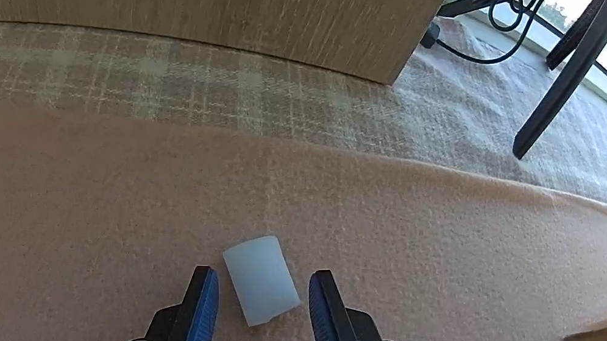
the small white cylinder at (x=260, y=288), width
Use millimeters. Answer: Something like 20mm.
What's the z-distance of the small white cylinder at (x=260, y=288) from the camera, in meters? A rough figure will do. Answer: Roughly 0.13m from the viewpoint.
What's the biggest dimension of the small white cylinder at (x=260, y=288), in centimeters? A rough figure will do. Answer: That's around 3cm.
